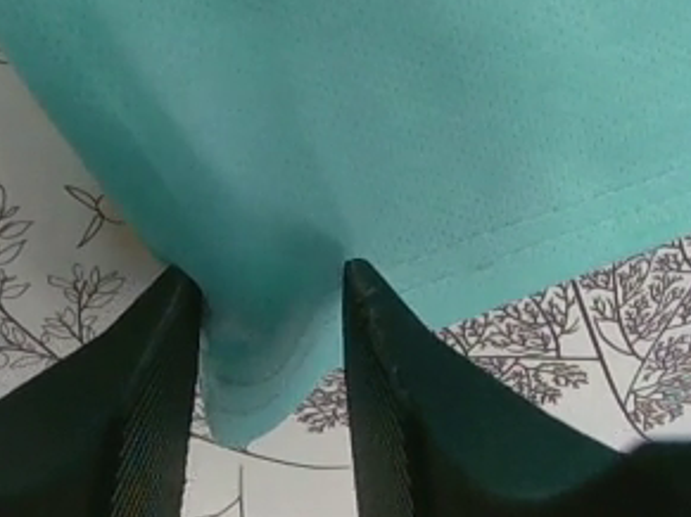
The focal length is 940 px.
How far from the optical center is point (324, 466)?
19.5 cm

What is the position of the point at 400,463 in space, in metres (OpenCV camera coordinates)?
(0.004, 0.017, 0.079)

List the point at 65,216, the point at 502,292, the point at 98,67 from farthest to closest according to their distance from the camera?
the point at 502,292 > the point at 65,216 > the point at 98,67

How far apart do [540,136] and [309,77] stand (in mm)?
38

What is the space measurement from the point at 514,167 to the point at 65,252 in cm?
7.1

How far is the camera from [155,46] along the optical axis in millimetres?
119

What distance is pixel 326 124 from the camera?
13.3 cm

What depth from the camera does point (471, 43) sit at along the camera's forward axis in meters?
0.128

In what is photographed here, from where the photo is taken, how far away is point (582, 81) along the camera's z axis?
137 mm

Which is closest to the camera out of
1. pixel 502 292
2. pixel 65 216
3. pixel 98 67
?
pixel 98 67

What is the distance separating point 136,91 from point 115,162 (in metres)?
0.013

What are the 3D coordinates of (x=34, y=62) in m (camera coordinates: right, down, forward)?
(-0.041, -0.026, 0.118)

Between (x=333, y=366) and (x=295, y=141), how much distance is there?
0.160ft

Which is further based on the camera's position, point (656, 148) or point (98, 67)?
point (656, 148)

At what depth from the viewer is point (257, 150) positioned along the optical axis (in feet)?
0.439

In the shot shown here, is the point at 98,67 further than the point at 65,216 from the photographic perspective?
No

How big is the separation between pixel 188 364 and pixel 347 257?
3.5cm

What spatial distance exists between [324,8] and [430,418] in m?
0.060

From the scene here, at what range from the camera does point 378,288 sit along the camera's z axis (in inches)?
5.08

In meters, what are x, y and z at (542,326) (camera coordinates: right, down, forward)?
(0.037, 0.012, 0.180)

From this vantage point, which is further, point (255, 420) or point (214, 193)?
point (255, 420)

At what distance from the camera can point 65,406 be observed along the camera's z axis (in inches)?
3.38

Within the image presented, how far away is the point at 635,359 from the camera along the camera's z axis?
19.2 cm
